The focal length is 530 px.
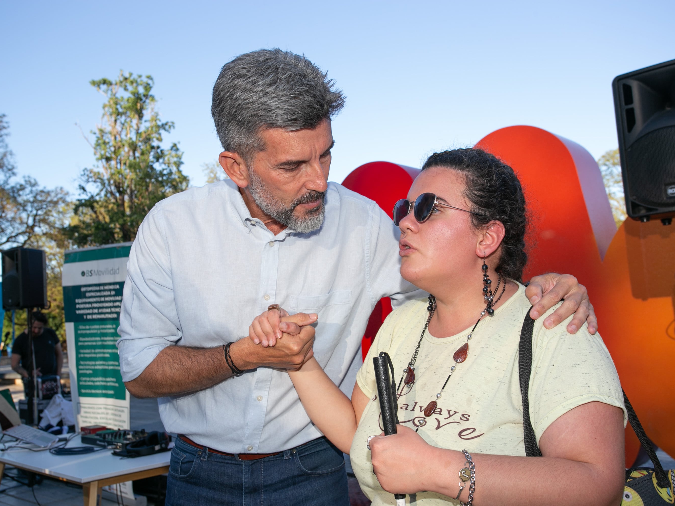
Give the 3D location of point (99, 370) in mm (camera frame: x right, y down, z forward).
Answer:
(-2666, 1318, 5859)

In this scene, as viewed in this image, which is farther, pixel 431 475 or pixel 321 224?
pixel 321 224

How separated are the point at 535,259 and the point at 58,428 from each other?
5.71m

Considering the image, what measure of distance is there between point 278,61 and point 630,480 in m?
1.82

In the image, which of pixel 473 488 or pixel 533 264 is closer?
pixel 473 488

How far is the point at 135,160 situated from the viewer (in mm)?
18446

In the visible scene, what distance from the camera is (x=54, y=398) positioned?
7492 millimetres

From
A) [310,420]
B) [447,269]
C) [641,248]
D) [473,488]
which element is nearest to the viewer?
[473,488]

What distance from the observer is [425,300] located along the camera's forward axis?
6.64 ft

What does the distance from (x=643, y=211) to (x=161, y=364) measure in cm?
261

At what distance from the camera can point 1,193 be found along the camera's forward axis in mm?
25045

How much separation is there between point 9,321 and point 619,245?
28606 millimetres

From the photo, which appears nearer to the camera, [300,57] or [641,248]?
[300,57]

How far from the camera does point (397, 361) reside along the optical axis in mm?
1847

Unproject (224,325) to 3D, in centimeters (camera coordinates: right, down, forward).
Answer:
(-44, 28, 204)

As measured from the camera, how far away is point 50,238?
26.0 metres

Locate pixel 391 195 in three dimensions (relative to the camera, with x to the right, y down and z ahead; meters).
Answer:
(0.41, -0.44, 3.97)

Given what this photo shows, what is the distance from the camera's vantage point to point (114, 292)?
5.78m

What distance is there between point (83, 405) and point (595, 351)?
19.7 ft

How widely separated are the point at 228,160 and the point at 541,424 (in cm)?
152

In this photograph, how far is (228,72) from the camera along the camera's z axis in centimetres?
201

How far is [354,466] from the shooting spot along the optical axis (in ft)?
5.55

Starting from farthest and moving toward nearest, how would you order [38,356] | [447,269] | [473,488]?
[38,356] > [447,269] > [473,488]
